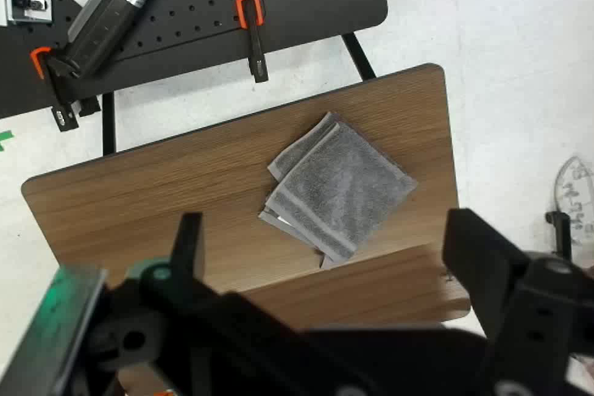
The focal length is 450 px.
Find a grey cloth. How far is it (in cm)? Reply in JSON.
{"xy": [342, 188], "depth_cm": 67.3}
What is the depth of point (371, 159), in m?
0.658
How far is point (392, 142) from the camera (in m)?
0.657
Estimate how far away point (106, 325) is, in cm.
10.7
